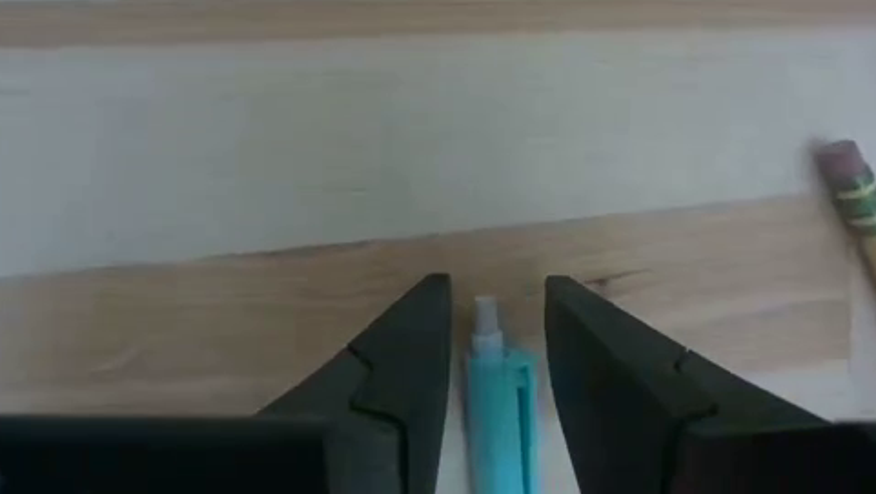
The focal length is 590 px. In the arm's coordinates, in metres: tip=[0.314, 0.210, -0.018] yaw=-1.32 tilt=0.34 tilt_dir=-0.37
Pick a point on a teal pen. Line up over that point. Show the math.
Teal pen: at (492, 400)
Where the gripper would land: (496, 294)
Gap right in the picture ≈ -0.003 m
Gap up in the picture ≈ -0.018 m
Picture right, in the arm's axes = (cos(yaw), sin(yaw)) = (cos(-1.32), sin(-1.32)) = (0.248, -0.969)
Picture up, in the arm's axes = (-sin(yaw), cos(yaw)) = (0.969, 0.248)
Move = gap right * picture right + gap up * picture up = -0.003 * (0.248, -0.969) + (-0.018) * (0.969, 0.248) = (-0.018, -0.002) m
New position = tip + move = (0.314, 0.210) + (-0.018, -0.002) = (0.296, 0.208) m
Distance to move = sqrt((-0.018)^2 + (-0.002)^2) = 0.018 m
Lined up before moving (within 0.02 m)? 0.018 < 0.02, so yes
